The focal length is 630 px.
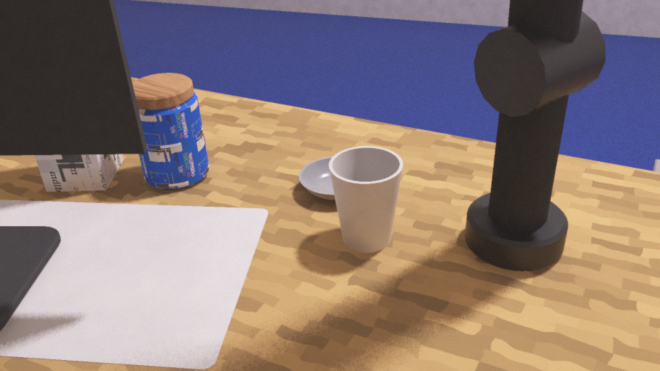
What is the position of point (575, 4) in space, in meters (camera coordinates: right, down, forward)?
(0.190, -0.140, 0.486)

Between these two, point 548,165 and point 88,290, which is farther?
point 88,290

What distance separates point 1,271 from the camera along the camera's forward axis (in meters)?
0.61

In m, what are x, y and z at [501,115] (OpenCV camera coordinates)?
(0.151, -0.062, 0.557)

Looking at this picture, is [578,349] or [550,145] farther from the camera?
[550,145]

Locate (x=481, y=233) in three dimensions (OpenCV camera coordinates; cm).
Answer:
(14.4, 4.6, 59.9)

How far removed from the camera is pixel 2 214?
2.360 ft

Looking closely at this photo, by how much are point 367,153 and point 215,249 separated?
0.18 m

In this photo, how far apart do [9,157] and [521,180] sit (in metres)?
0.66

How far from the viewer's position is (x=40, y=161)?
0.73m

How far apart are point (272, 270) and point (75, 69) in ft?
0.85

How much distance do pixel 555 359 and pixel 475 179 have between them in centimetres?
27.5

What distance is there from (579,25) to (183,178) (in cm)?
45.5

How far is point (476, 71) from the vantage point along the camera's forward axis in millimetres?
541

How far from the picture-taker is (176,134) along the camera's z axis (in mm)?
708

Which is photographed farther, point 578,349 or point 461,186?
point 461,186

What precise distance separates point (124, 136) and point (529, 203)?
36.1cm

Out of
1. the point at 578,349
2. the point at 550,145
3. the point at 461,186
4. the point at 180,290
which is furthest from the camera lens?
the point at 461,186

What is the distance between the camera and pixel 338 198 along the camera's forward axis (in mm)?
608

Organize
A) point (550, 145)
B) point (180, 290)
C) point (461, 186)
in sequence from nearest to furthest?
point (550, 145) < point (180, 290) < point (461, 186)

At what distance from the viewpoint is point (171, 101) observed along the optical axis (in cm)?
69.0

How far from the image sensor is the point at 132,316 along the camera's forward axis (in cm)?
56.9

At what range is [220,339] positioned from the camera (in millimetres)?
540
